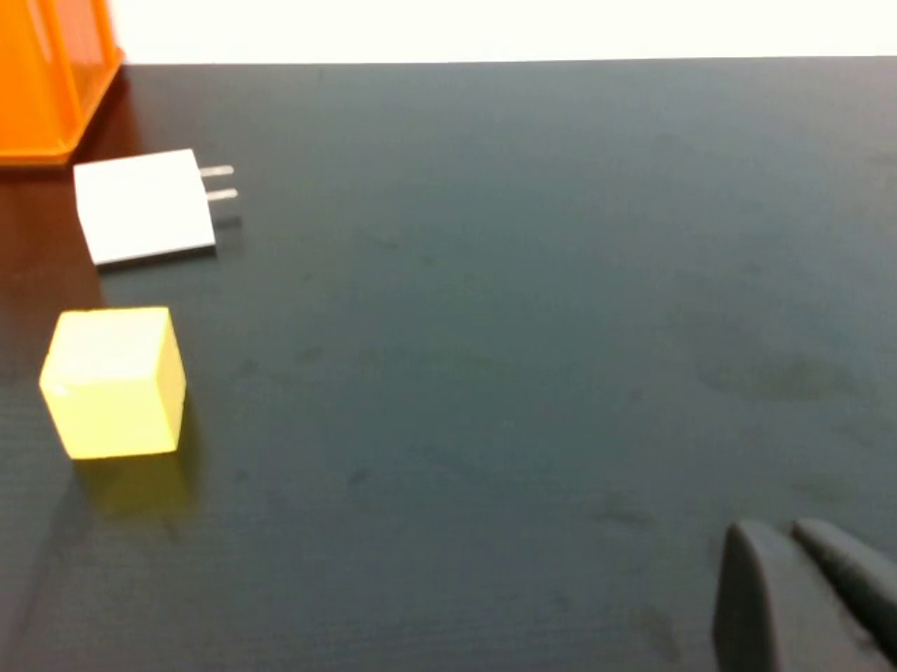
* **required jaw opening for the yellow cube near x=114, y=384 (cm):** 5.2
